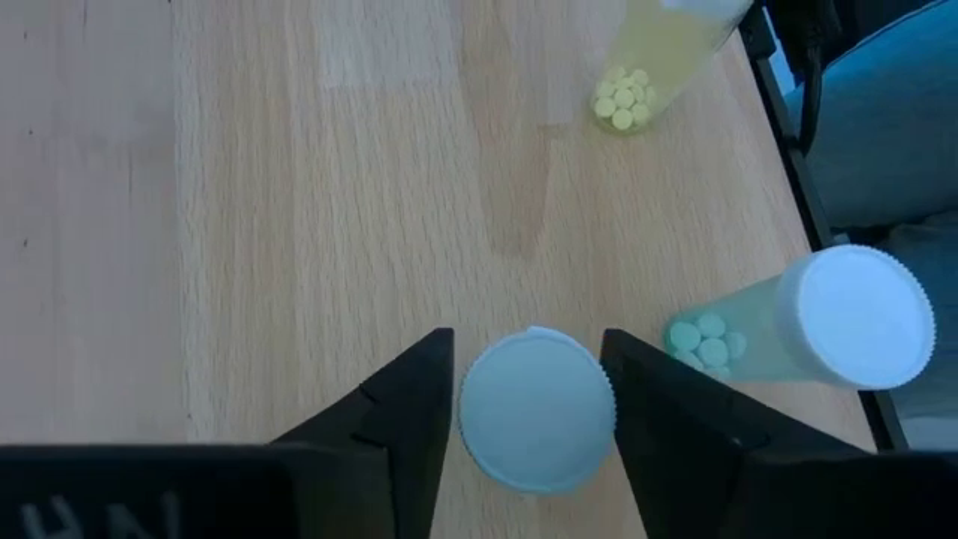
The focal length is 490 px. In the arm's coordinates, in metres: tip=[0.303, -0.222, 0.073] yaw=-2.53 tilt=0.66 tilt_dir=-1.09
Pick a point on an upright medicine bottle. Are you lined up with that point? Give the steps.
Upright medicine bottle: at (536, 410)
Spot straight below the gripper: (528, 358)
Gap right in the image ≈ -0.004 m
Gap up in the image ≈ -0.013 m
Image right, in the arm's axes = (cos(yaw), sin(yaw)) = (cos(-2.53), sin(-2.53)) = (-0.819, -0.574)
Image up, in the arm's axes = (-sin(yaw), cos(yaw)) = (0.574, -0.819)
Move = gap right × image right + gap up × image up = -0.004 × (-0.819, -0.574) + (-0.013) × (0.574, -0.819) = (-0.004, 0.013) m
Goal = tip + move = (0.303, -0.222) + (-0.004, 0.013) = (0.299, -0.209) m
Length of the move = √((-0.004)² + 0.013²) = 0.014 m
Lined up (within 0.02 m)? 0.014 < 0.02, so yes
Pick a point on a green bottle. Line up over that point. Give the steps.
Green bottle: at (809, 324)
Spot straight below the gripper: (528, 358)
Gap right in the image ≈ 0.046 m
Gap up in the image ≈ 0.003 m
Image right, in the arm's axes = (cos(yaw), sin(yaw)) = (cos(-2.53), sin(-2.53)) = (-0.819, -0.574)
Image up, in the arm's axes = (-sin(yaw), cos(yaw)) = (0.574, -0.819)
Move = gap right × image right + gap up × image up = 0.046 × (-0.819, -0.574) + 0.003 × (0.574, -0.819) = (-0.036, -0.029) m
Goal = tip + move = (0.303, -0.222) + (-0.036, -0.029) = (0.267, -0.251) m
Length of the move = √((-0.036)² + (-0.029)²) = 0.046 m
Lined up to begin with (within 0.02 m)? 0.046 ≥ 0.02, so no
